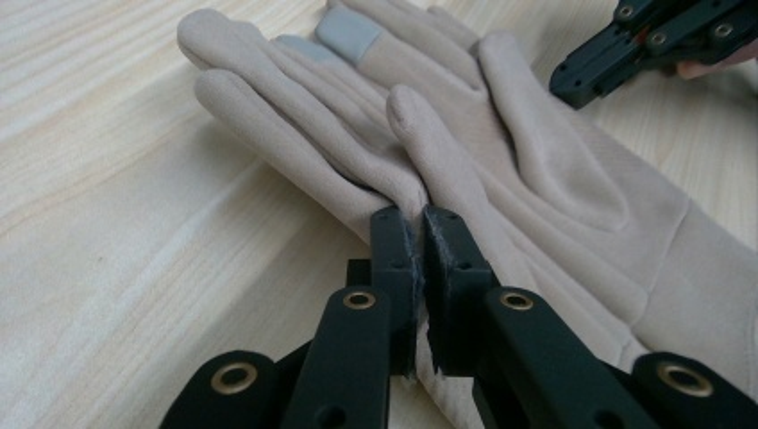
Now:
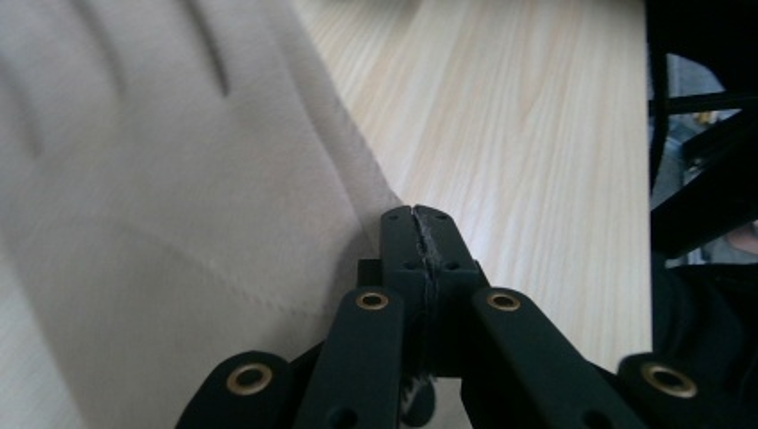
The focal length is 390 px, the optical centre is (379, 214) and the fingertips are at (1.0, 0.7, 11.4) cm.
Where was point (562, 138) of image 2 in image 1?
[688, 186]
